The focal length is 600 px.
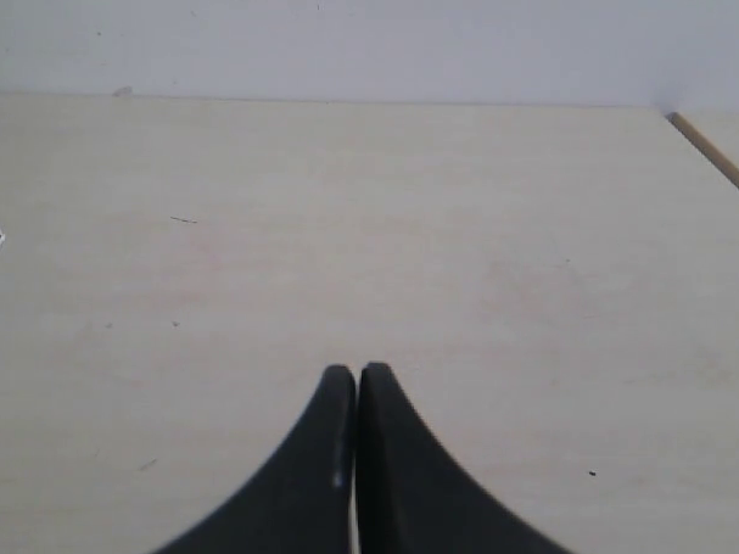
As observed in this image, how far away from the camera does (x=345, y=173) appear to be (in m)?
0.537

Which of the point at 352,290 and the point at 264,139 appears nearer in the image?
the point at 352,290

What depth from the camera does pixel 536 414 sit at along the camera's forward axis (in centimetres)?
33.6

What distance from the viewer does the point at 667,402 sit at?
346 mm

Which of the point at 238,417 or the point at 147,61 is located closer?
the point at 238,417

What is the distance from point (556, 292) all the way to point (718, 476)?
14.6cm

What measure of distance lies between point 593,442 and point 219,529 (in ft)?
0.971

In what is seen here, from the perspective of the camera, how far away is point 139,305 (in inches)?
15.39

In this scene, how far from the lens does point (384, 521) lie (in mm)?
73

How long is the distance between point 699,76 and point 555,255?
36.0 centimetres

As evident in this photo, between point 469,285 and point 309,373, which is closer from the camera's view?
point 309,373

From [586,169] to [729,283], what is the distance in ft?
0.561

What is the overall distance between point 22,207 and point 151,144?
0.133 metres

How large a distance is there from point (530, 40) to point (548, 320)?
1.182ft

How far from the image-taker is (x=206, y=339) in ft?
1.212

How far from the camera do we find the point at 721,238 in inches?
18.87

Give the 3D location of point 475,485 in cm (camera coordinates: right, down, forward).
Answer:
(1.3, 2.6, 7.6)

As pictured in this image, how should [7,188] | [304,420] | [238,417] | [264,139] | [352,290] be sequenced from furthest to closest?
[264,139] → [7,188] → [352,290] → [238,417] → [304,420]

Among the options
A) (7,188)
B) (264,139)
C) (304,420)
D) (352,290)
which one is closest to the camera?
(304,420)

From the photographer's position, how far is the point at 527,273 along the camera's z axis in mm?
433

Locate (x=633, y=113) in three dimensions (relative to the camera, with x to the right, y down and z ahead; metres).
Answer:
(0.293, -0.181, 0.666)

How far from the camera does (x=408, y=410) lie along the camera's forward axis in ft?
0.313

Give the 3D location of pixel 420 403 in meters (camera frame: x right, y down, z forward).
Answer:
(0.028, 0.070, 0.338)
